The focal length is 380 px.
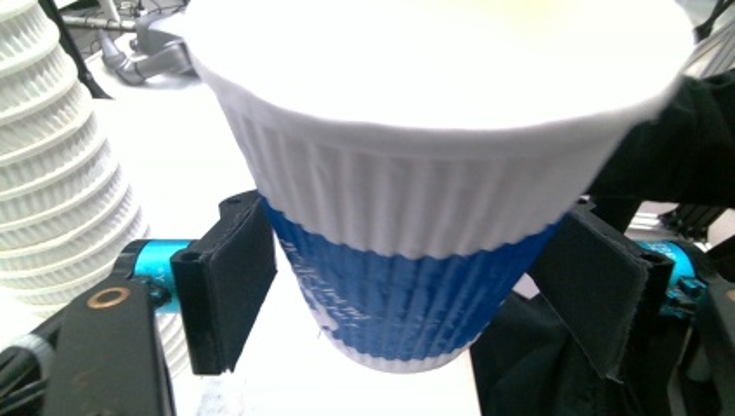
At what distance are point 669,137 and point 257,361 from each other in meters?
0.386

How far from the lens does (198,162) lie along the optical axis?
47.0cm

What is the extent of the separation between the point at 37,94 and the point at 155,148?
382 millimetres

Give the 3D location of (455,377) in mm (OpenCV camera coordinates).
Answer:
(70, 135, 295)

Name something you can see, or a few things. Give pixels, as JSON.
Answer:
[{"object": "cup", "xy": [416, 252]}]

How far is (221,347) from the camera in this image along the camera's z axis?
73mm

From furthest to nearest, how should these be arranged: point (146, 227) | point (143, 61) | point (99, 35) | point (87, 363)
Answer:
point (99, 35) > point (143, 61) > point (146, 227) > point (87, 363)

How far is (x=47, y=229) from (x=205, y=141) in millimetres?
362

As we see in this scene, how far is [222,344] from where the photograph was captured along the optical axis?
7.3cm

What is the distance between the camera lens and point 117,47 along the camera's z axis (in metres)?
1.795

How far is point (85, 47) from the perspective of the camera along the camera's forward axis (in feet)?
6.468

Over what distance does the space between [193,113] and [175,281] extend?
0.552 m

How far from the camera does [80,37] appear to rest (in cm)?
205.8

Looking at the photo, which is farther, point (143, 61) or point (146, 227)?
point (143, 61)

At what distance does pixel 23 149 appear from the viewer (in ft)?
0.467

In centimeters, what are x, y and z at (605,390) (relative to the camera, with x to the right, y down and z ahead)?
(19.3, 14.9, 29.9)

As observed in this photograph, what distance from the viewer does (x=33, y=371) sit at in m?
0.056

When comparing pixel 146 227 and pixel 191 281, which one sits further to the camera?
pixel 146 227
